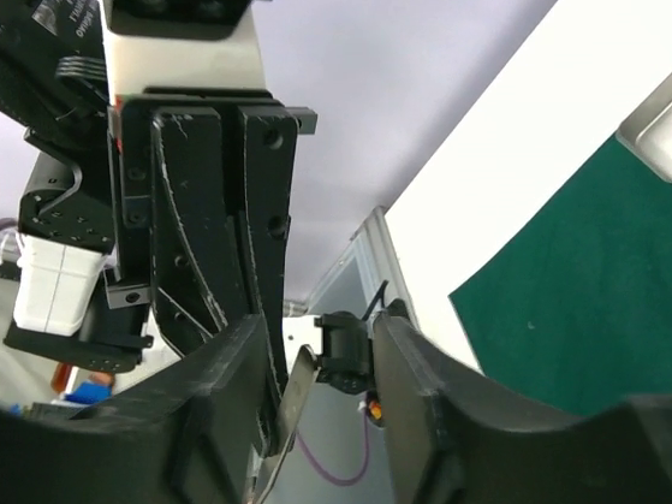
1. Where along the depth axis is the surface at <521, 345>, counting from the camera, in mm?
485 mm
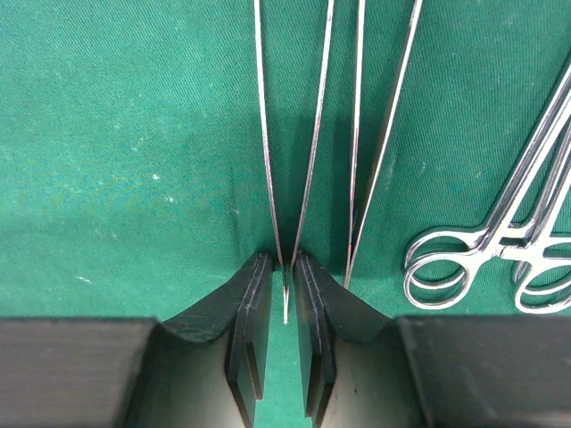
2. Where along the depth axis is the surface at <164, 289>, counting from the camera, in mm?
161 mm
